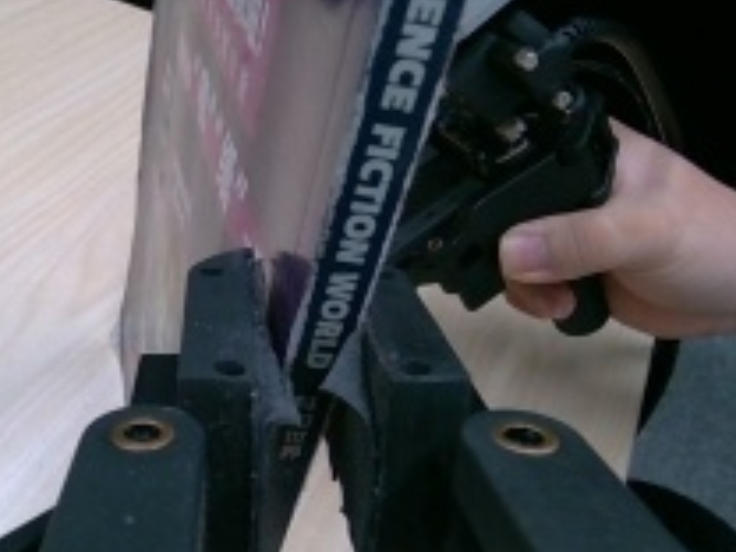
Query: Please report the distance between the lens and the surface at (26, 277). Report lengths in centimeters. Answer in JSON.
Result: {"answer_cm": 34.5}
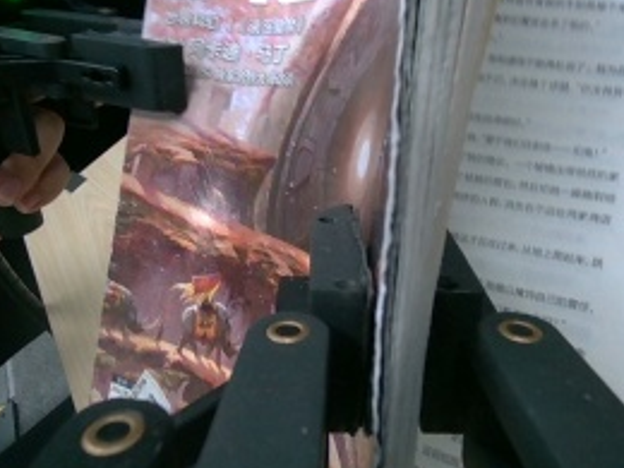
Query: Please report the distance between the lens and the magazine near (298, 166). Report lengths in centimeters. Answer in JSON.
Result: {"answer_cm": 15.9}
